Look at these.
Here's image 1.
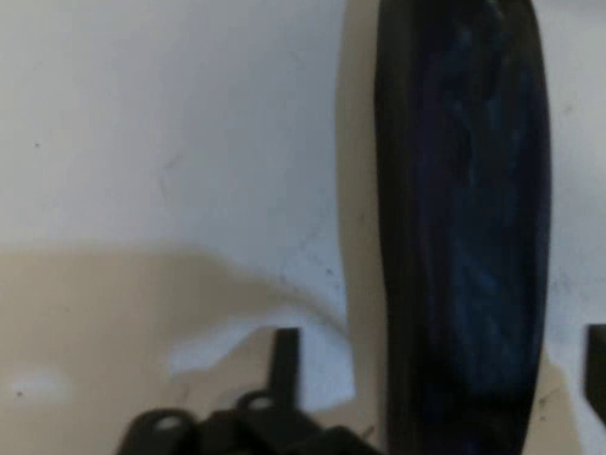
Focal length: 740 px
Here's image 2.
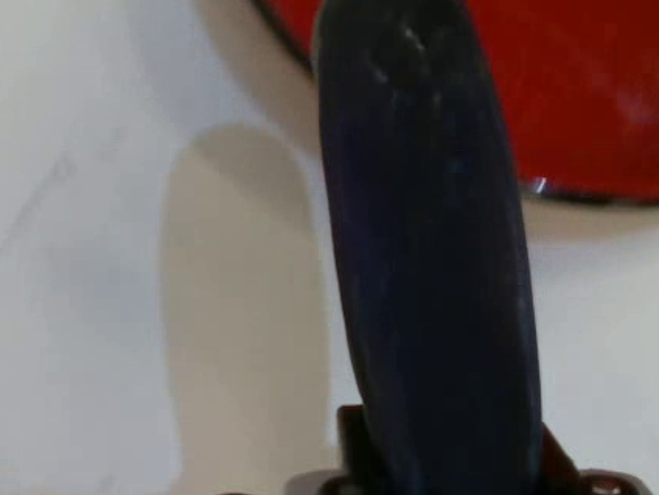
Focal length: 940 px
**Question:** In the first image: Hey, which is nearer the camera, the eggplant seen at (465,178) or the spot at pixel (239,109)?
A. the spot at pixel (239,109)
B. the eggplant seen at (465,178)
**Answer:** B. the eggplant seen at (465,178)

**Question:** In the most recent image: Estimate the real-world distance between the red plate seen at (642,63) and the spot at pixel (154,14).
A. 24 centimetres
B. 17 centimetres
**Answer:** B. 17 centimetres

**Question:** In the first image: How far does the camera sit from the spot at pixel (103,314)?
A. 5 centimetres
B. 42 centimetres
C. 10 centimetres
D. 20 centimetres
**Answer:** D. 20 centimetres

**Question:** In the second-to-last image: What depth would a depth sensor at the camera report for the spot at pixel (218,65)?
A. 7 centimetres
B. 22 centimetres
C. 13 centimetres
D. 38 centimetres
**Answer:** B. 22 centimetres

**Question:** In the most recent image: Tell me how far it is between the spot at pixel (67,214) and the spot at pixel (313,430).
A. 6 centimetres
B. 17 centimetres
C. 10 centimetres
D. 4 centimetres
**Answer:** C. 10 centimetres

